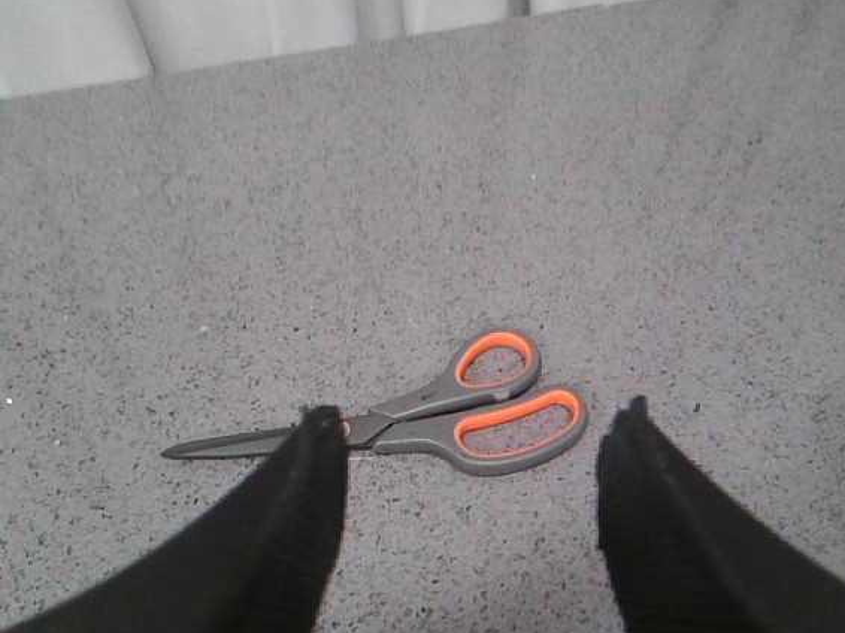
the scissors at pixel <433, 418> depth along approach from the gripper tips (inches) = 8
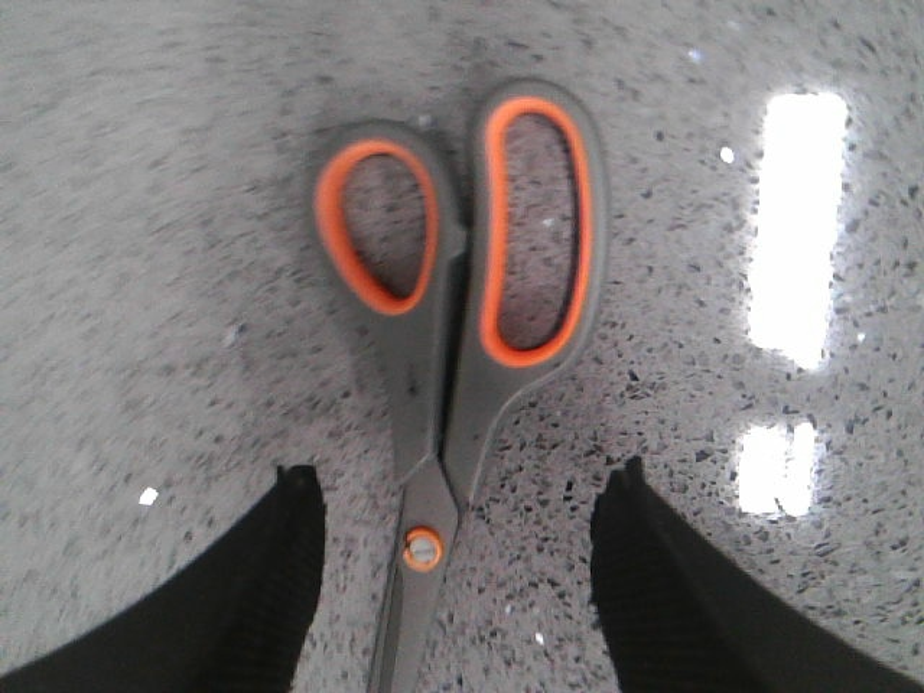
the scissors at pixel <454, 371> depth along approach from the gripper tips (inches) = 3
